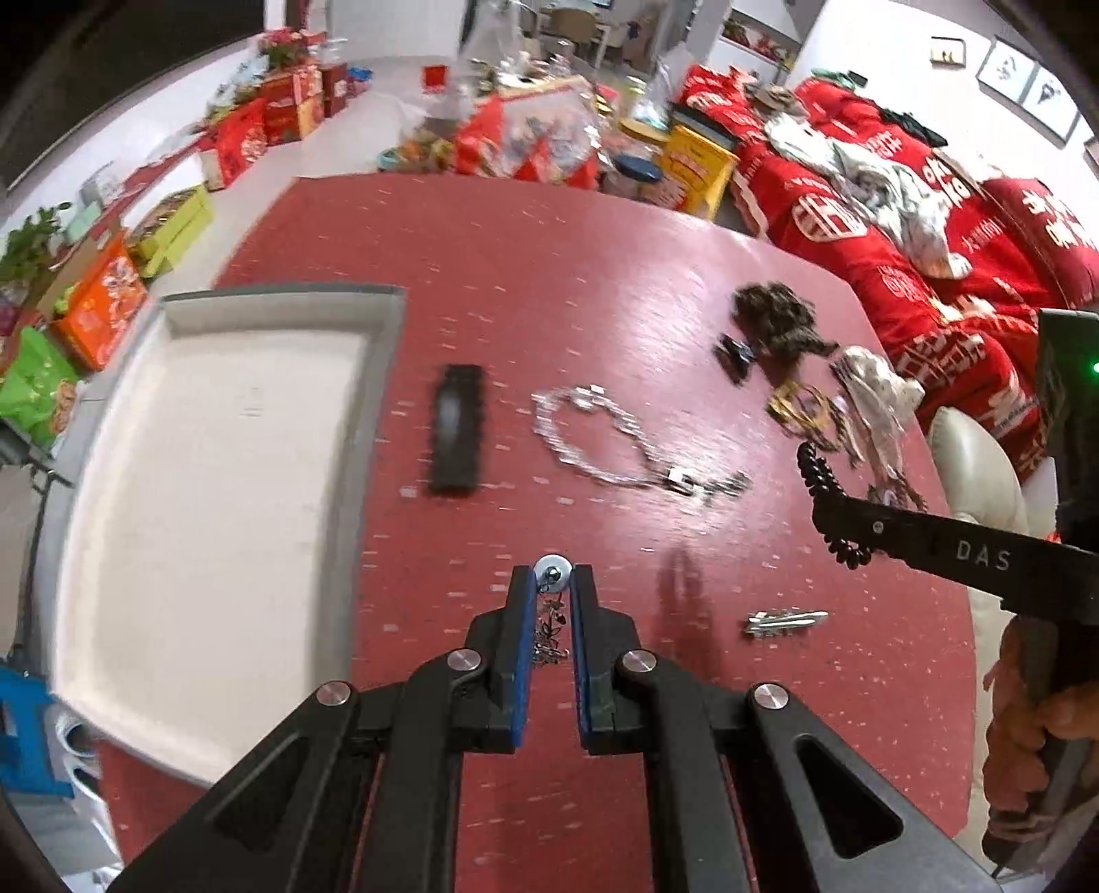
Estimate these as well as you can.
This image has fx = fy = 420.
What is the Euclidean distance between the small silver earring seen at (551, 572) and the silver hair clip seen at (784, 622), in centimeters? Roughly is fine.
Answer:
roughly 18 cm
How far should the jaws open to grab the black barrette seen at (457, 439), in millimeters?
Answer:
roughly 30 mm
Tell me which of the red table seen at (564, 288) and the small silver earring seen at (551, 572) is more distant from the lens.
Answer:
the red table
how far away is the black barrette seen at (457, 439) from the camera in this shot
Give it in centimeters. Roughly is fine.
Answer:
roughly 23 cm
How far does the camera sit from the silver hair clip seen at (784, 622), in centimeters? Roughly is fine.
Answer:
roughly 22 cm
